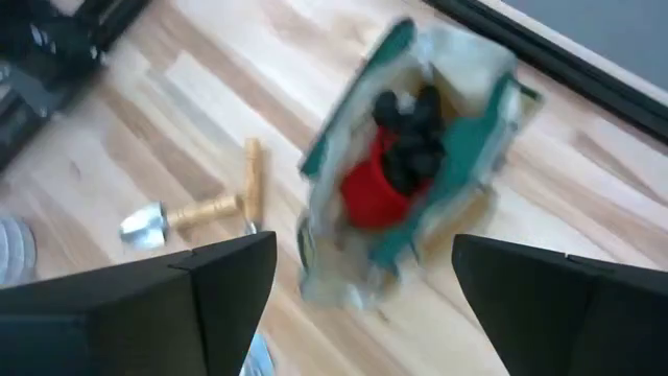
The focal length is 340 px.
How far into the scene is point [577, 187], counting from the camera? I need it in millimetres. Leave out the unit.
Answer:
325
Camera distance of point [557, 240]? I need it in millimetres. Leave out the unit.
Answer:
321
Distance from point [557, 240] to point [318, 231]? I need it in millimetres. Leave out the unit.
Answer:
240
